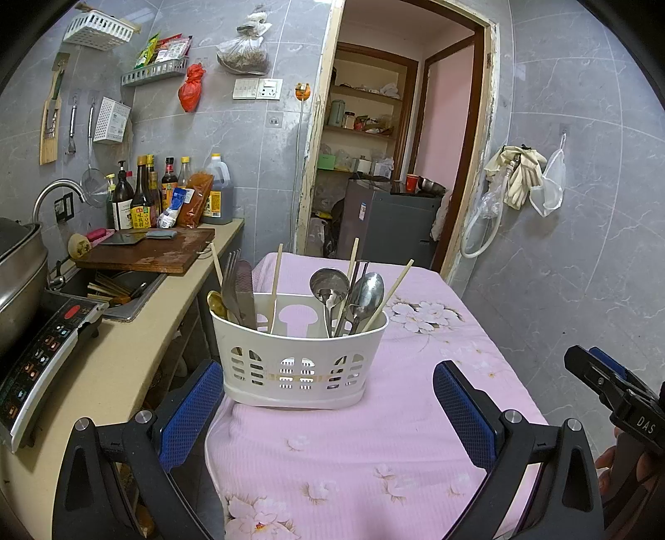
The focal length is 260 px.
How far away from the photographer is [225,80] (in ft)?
2.056

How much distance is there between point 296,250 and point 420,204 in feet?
2.619

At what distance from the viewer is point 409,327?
48.2 centimetres

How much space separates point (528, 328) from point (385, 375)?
0.768 metres

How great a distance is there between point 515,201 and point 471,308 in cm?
56.7

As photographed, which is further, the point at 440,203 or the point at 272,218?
the point at 440,203

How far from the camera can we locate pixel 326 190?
6.705 feet

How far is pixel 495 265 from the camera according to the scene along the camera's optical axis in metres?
0.957

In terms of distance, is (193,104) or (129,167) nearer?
(193,104)

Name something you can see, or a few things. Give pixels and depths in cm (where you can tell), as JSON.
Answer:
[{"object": "large spoon", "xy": [368, 295], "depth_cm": 29.2}, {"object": "ladle", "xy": [328, 287], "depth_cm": 28.2}, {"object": "pink flowered tablecloth", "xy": [374, 457], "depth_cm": 24.1}, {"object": "induction cooker", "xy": [38, 357]}, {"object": "beige counter", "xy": [125, 353], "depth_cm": 29.0}, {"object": "knife", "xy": [245, 297], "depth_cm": 27.1}]

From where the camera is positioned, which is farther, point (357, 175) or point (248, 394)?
point (357, 175)

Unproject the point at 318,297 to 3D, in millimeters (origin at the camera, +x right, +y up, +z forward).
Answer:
(-11, -9, 293)

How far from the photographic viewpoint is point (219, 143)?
0.755 metres

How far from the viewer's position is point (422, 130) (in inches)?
65.82

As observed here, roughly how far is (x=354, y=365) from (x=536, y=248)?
2.969 feet

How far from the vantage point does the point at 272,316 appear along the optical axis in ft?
0.964

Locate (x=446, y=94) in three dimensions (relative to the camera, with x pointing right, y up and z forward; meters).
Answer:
(0.819, 1.351, 1.247)

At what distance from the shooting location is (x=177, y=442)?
0.062 meters
